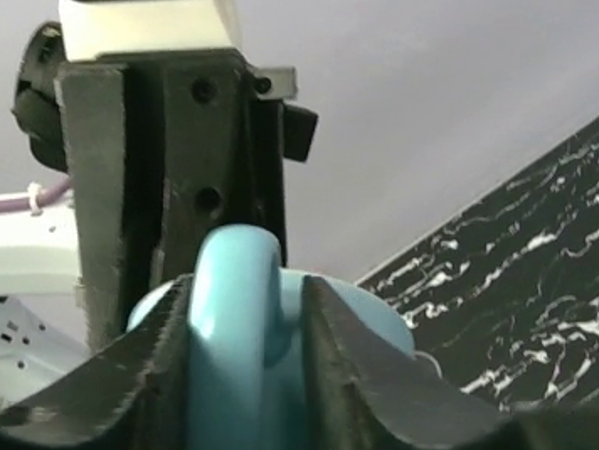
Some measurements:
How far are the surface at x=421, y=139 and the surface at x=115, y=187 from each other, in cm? 63.9 cm
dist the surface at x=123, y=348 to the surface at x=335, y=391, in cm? 3.3 cm
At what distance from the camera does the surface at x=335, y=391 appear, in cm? 8.9 cm
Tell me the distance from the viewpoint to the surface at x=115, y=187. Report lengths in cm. 19.3 cm
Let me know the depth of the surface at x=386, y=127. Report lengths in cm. 77.7 cm
